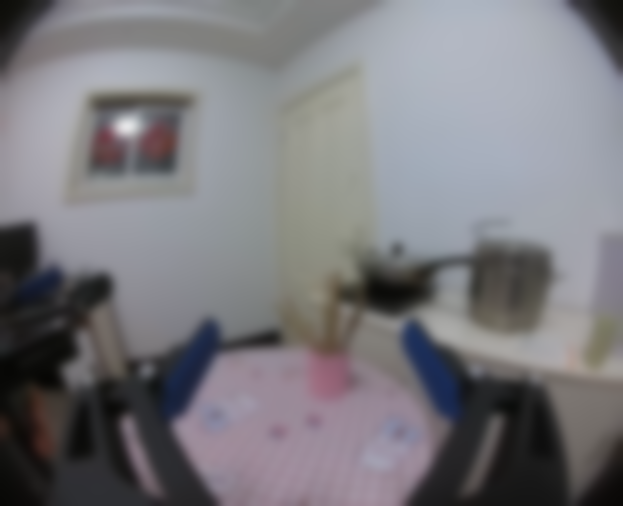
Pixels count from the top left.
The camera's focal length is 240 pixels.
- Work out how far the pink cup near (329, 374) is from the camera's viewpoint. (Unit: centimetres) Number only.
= 40.6
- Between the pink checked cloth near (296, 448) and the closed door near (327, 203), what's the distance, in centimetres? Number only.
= 135.8
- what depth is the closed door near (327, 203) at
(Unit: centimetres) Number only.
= 148.6
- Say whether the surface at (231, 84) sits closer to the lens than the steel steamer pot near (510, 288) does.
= No.
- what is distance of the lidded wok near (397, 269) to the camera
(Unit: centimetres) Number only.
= 71.9
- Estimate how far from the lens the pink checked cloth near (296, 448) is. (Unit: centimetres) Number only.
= 28.7
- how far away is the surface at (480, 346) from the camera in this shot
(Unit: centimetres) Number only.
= 43.4
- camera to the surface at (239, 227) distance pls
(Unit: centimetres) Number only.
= 179.2
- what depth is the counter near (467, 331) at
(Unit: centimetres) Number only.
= 52.1
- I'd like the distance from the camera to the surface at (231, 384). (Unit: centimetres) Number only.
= 45.0
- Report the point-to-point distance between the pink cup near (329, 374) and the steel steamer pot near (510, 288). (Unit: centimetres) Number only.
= 49.1
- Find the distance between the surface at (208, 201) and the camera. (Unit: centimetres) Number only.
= 162.7
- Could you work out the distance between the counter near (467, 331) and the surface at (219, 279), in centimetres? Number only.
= 164.1
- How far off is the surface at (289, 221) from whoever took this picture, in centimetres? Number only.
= 183.7
